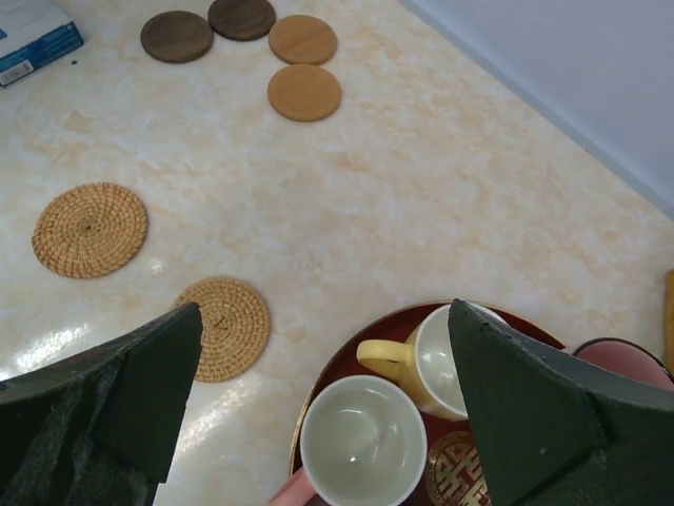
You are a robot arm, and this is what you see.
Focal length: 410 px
- With pixel x growing to the right, is the x of the pale yellow handled mug minus the x of the pink cup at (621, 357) positive or negative?
- negative
- If the image were rotated by two quarter turns, would the pink cup sit on the left or right?
- left
- Is a rightward sweep from the image centre the one that risks meeting the woven coaster at (90, 232)?
- no
- If air were blown at the woven coaster at (90, 232) from the outside inward toward the photo's middle, which way would the woven coaster at (90, 232) be pushed, left or right?
- right
